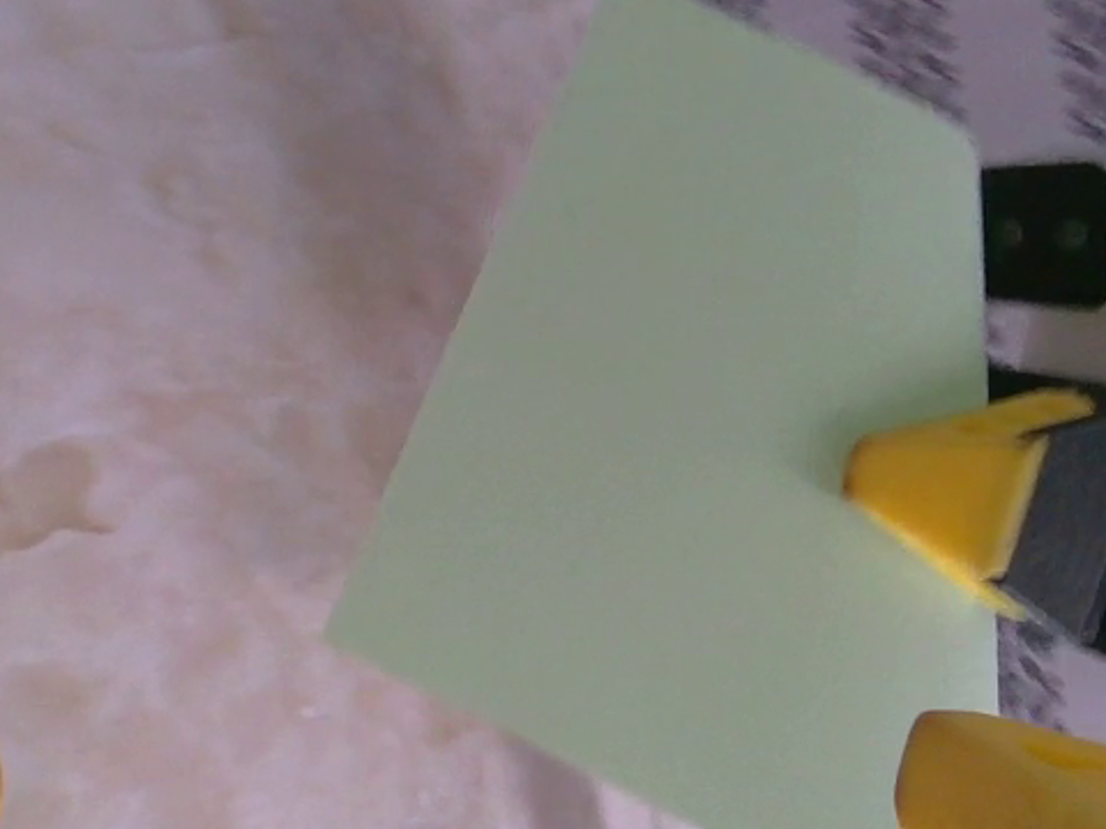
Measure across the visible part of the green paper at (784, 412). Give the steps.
Physical span ≈ 17.4 cm
Edges: (623, 784), (916, 108)
Apparent span = √((916 − 623)² + (784 − 108)²) = 737 px
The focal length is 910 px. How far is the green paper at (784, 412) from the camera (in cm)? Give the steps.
Depth = focal length × physical span ÷ apparent span = 910 × 17.4 ÷ 737 = 21.5 cm
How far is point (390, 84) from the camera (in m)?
0.43
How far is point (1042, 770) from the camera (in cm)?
7.5
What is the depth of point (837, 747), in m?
0.22
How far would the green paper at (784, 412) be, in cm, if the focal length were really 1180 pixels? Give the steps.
Depth = focal length × physical span ÷ apparent span = 1180 × 17.4 ÷ 737 = 27.9 cm
